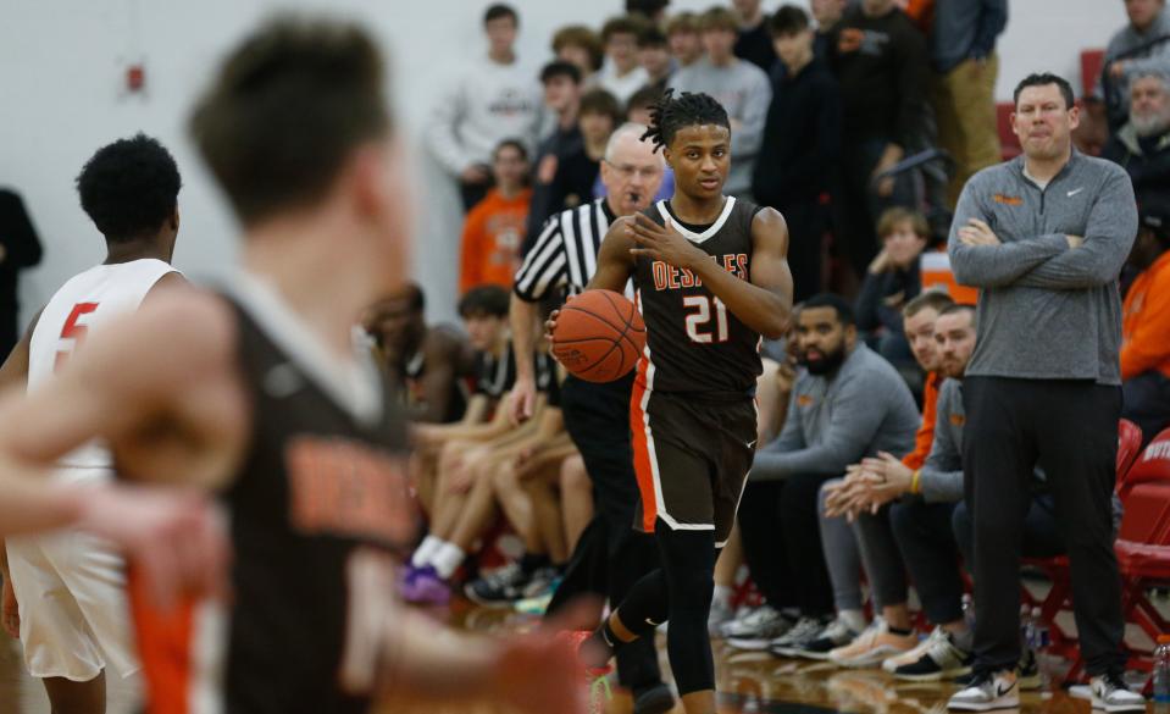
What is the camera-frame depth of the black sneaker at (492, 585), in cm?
1929.7
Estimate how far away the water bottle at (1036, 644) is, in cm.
1422.7
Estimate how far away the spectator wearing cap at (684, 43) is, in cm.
2071.9
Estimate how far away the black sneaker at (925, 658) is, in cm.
1422.7
